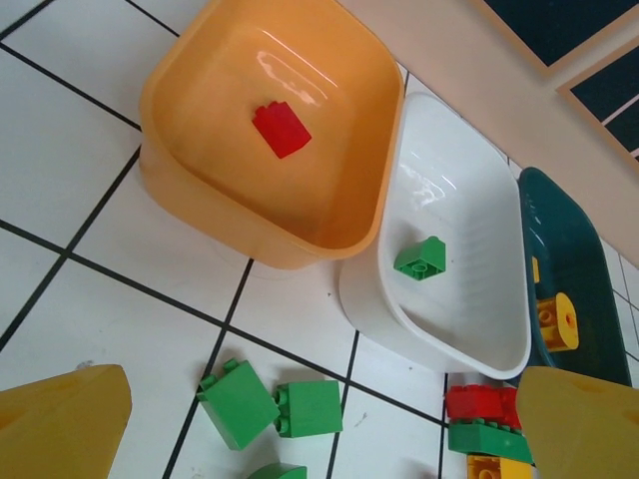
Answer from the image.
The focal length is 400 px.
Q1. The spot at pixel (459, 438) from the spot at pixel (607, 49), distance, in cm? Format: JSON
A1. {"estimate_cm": 43.9}

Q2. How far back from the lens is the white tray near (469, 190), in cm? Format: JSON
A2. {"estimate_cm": 43.4}

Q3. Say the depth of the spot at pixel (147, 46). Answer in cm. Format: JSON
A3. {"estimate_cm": 29.7}

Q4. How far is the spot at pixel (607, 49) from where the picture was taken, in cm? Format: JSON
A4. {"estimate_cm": 43.1}

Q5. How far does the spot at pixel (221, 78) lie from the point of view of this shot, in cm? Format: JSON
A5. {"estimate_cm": 32.1}

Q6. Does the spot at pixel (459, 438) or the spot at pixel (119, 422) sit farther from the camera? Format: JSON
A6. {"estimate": "spot at pixel (459, 438)"}

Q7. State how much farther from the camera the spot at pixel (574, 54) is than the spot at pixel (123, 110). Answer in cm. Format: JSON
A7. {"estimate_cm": 17.6}

